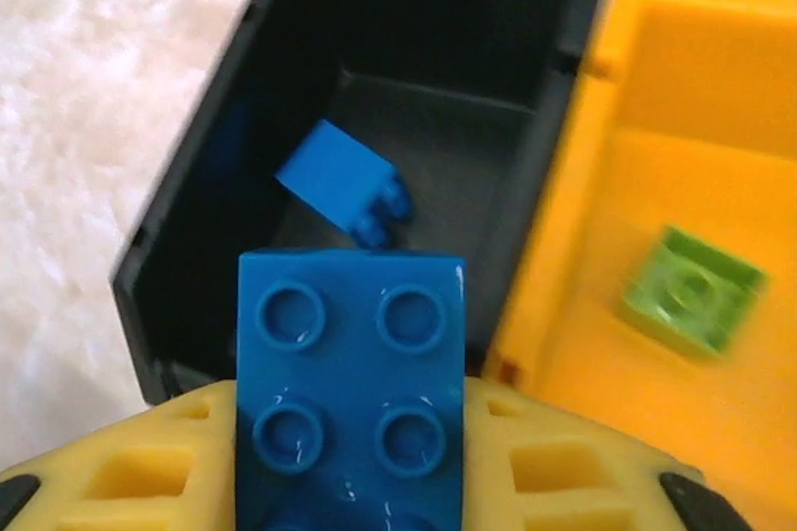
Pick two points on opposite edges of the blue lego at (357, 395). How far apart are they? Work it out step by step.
Actual size ≈ 2.9 cm
Edge pixels: (237, 395), (462, 395)
Size in the image = 462 - 237 = 225 px
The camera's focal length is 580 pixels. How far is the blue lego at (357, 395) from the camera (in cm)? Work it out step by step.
Distance from the camera = focal length * actual size / size in the image = 580 * 2.9 / 225 = 7.5 cm
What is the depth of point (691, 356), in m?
0.191
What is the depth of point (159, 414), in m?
0.079
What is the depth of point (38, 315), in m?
0.291
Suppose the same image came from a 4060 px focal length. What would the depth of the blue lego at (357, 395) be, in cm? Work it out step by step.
Distance from the camera = focal length * actual size / size in the image = 4060 * 2.9 / 225 = 52.3 cm
